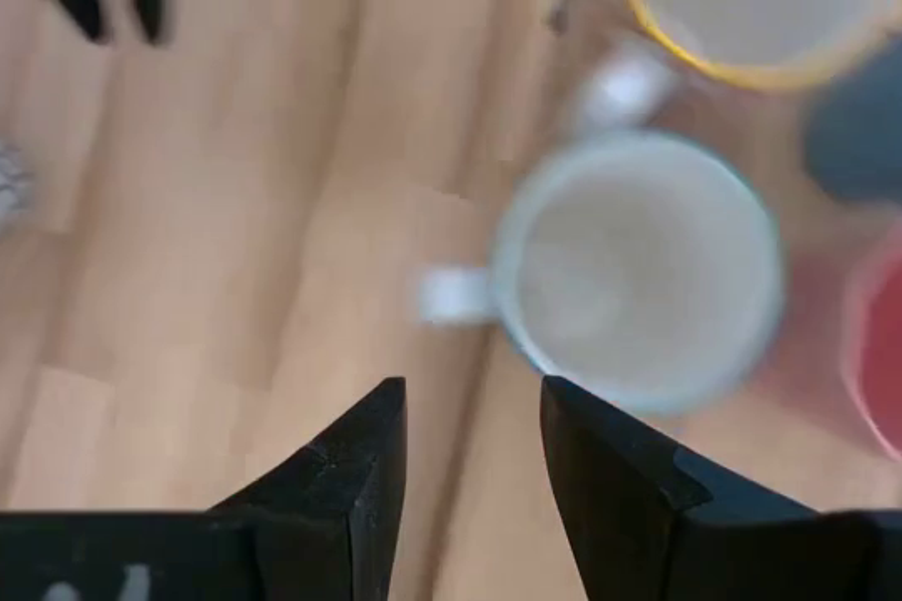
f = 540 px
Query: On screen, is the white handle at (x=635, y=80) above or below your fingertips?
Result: Above.
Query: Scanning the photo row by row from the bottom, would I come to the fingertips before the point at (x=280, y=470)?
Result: No.
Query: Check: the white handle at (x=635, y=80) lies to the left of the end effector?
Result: No.
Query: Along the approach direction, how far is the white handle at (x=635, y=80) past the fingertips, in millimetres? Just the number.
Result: 89
